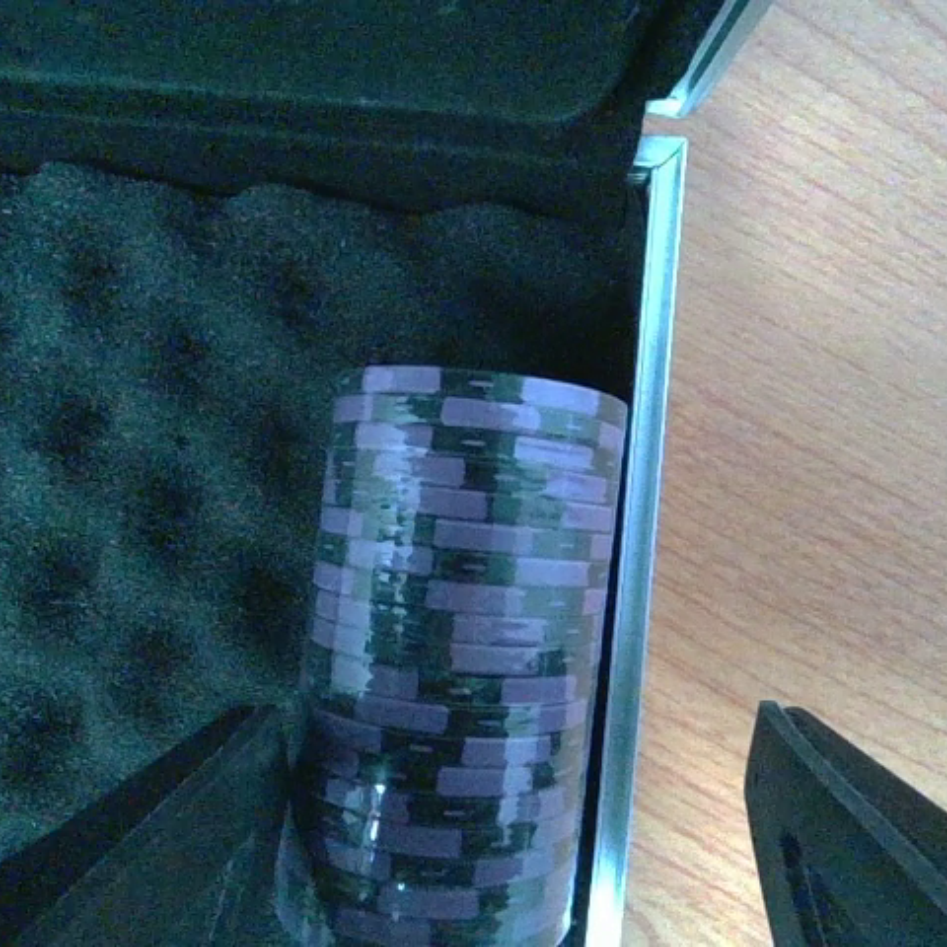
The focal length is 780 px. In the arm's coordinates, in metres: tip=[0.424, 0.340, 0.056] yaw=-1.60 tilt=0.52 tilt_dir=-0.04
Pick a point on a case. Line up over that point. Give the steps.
Case: pixel (659, 356)
Going straight down, the gripper lands at: (516, 746)
Offset right in the picture: about 0.020 m
Offset up in the picture: about 0.051 m
Picture right, in the arm's axes = (cos(yaw), sin(yaw)) = (cos(-1.60), sin(-1.60)) = (-0.029, -1.000)
Picture up, in the arm's axes = (-sin(yaw), cos(yaw)) = (1.000, -0.029)
Move = offset right * picture right + offset up * picture up = 0.020 * (-0.029, -1.000) + 0.051 * (1.000, -0.029) = (0.050, -0.021) m
Goal = tip + move = (0.424, 0.340) + (0.050, -0.021) = (0.474, 0.319) m
Length of the move = sqrt(0.050^2 + (-0.021)^2) = 0.054 m
Lined up before moving (within 0.02 m)? 0.054 >= 0.02, so no
